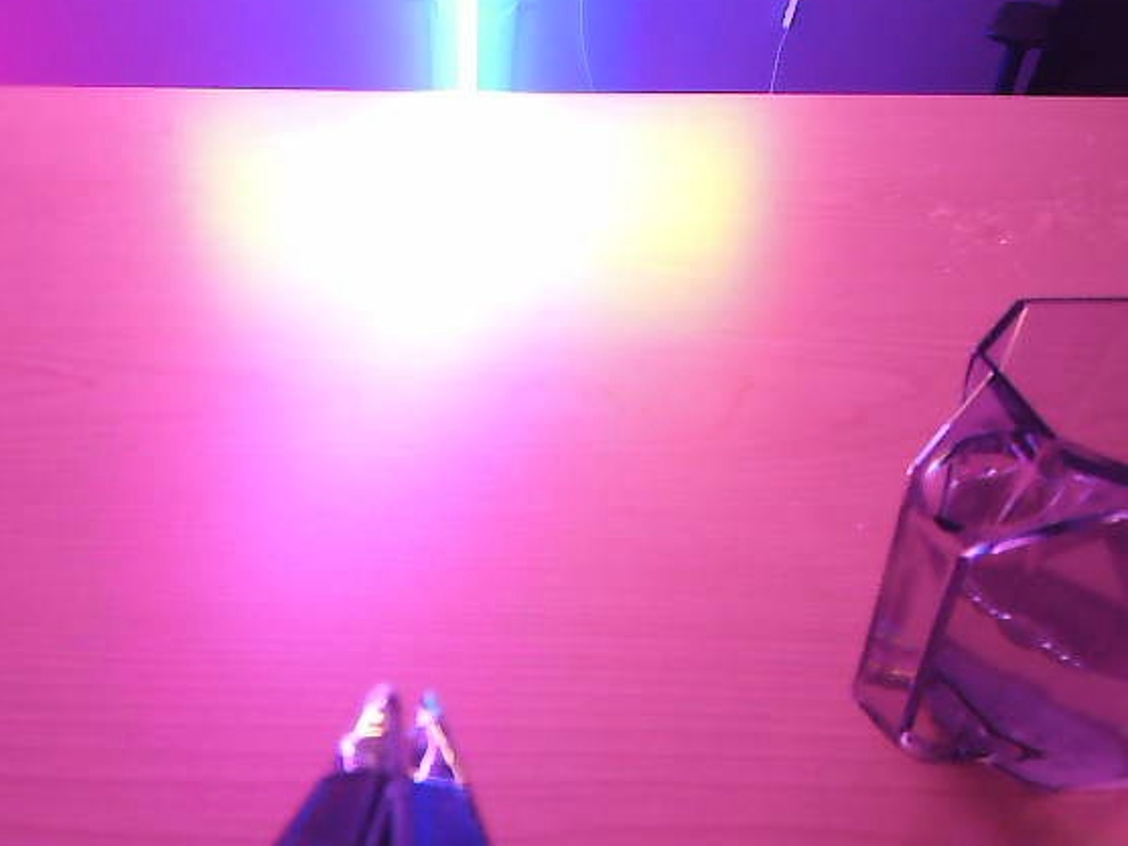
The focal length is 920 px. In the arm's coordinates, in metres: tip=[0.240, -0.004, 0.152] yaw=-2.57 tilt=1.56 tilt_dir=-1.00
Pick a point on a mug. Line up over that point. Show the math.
Mug: at (1017, 552)
Spot straight below the gripper: below the image
Offset right in the image ≈ 0.107 m
Offset up in the image ≈ 0.072 m
Image right, in the arm's axes = (cos(yaw), sin(yaw)) = (cos(-2.57), sin(-2.57)) = (-0.841, -0.541)
Image up, in the arm's axes = (-sin(yaw), cos(yaw)) = (0.541, -0.841)
Move = offset right × image right + offset up × image up = 0.107 × (-0.841, -0.541) + 0.072 × (0.541, -0.841) = (-0.051, -0.118) m
New position = tip + move = (0.240, -0.004) + (-0.051, -0.118) = (0.189, -0.122) m
Length of the move = √((-0.051)² + (-0.118)²) = 0.129 m
Lined up to begin with (within 0.02 m)? 0.129 ≥ 0.02, so no
